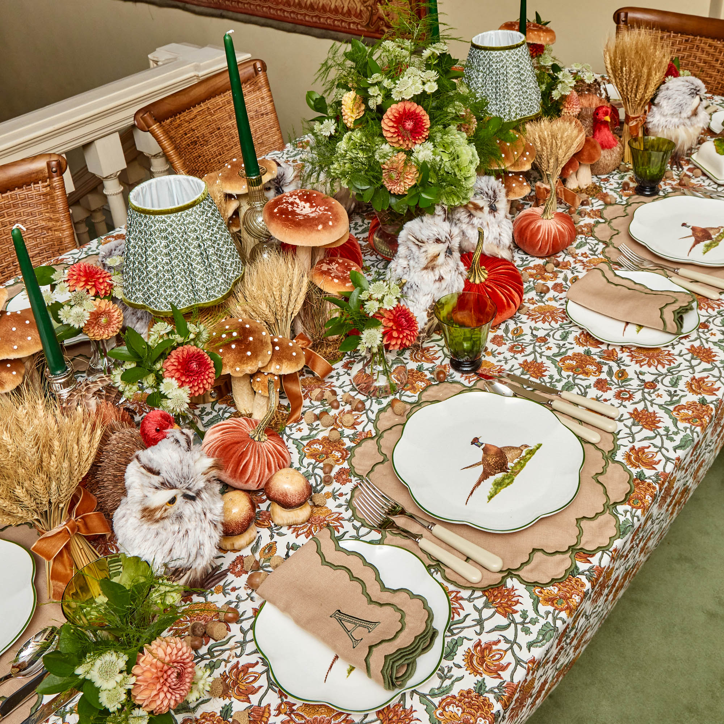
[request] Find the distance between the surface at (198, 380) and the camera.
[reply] The camera is separated from the surface at (198, 380) by 1.39 m.
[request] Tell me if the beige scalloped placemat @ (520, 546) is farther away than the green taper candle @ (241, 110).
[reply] No.
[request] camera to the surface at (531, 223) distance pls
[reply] The camera's distance to the surface at (531, 223) comes out to 1.83 m.
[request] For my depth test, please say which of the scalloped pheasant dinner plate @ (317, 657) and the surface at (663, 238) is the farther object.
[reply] Ranking the scalloped pheasant dinner plate @ (317, 657) and the surface at (663, 238) by depth, the farther comes out as the surface at (663, 238).
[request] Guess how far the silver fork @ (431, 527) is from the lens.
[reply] From the lens, the silver fork @ (431, 527) is about 1.34 m away.
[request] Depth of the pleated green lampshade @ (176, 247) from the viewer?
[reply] The distance from the camera to the pleated green lampshade @ (176, 247) is 1.42 m.
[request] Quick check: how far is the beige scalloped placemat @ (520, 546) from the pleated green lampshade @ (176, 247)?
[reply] Between the beige scalloped placemat @ (520, 546) and the pleated green lampshade @ (176, 247), the distance is 0.62 m.
